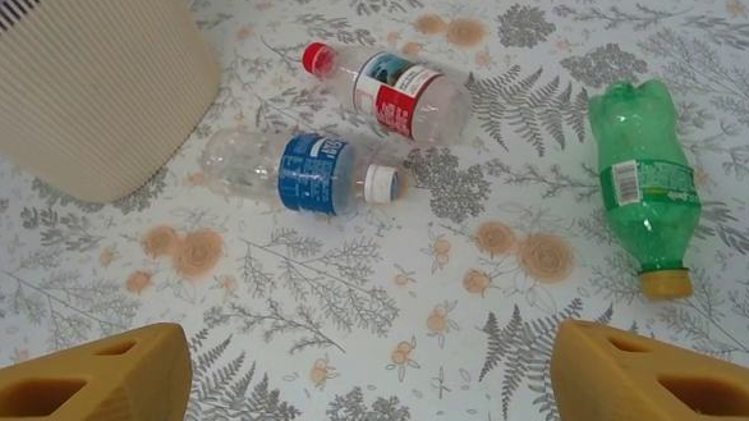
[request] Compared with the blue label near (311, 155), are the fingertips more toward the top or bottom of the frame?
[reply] The fingertips are nearer the bottom of the frame than the blue label near (311, 155).
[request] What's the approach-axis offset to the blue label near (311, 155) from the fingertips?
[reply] Estimated 29.0 cm.
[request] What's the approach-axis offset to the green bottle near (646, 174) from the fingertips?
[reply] Estimated 23.9 cm.
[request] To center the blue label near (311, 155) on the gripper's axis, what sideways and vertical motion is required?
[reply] Aligning the claw with the blue label near (311, 155) in the tool frame takes 4.5 cm to the left and 9.7 cm down.
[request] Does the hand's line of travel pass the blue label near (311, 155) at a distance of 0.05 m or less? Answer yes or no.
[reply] No.
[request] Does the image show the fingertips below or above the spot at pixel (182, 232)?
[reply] In the image, the fingertips are below the spot at pixel (182, 232).
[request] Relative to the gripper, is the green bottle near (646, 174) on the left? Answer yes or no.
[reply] No.
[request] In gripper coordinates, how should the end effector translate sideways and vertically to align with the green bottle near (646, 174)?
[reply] The gripper should go 19.2 cm to the right and 8.8 cm down.
